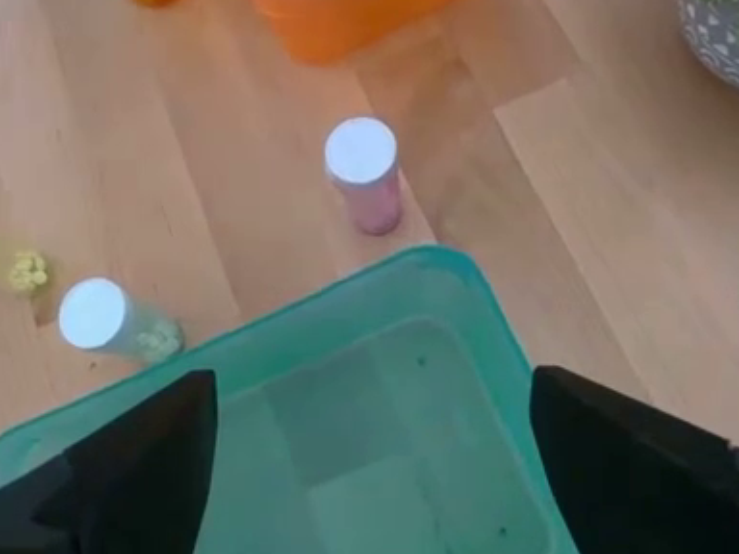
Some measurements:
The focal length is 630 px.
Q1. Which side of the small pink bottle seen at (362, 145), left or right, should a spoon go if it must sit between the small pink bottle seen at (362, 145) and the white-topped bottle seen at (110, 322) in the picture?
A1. left

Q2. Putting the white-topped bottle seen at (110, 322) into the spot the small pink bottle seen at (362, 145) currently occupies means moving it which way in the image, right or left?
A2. right

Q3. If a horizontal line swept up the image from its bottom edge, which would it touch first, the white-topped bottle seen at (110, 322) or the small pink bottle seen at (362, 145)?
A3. the white-topped bottle

